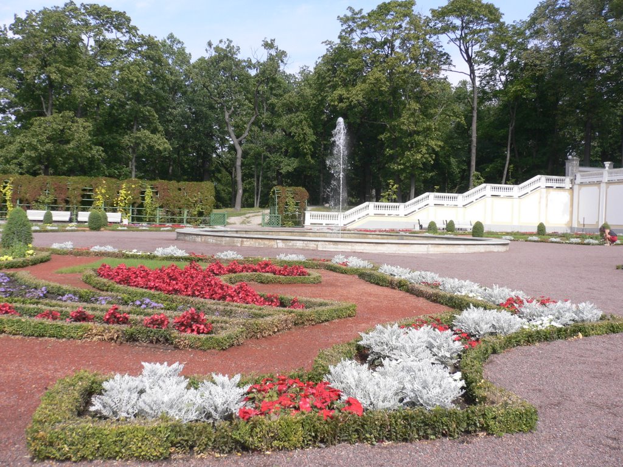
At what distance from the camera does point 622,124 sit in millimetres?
40688

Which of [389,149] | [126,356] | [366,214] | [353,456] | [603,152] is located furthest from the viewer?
[603,152]

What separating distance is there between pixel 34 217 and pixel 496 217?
104ft

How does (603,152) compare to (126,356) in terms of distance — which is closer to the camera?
(126,356)

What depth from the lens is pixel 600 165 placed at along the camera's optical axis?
4841cm

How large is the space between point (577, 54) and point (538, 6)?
7.87 meters

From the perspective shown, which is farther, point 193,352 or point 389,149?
point 389,149

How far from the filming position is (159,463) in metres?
2.73

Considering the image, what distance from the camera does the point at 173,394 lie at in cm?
306

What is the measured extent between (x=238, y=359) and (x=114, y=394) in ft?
5.42

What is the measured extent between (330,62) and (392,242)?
30.5 metres

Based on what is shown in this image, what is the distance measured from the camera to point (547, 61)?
37656mm

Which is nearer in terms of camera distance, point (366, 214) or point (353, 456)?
point (353, 456)

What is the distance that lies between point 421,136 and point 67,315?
3555 cm

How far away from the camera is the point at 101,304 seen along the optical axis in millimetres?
6535

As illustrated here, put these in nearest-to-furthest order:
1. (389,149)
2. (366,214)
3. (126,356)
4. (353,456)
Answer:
(353,456), (126,356), (366,214), (389,149)

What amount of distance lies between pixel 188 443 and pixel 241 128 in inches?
1775

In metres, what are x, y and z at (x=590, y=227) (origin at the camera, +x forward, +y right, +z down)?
(33.41, 20.16, -0.46)

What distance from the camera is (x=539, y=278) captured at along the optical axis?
1067 cm

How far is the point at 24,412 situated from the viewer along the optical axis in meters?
3.32

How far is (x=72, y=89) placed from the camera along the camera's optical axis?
35.1 metres

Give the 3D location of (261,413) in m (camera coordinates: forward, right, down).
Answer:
(3.06, -0.33, 1.19)

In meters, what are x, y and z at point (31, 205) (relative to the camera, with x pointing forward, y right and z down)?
(30.59, -18.55, -1.83)
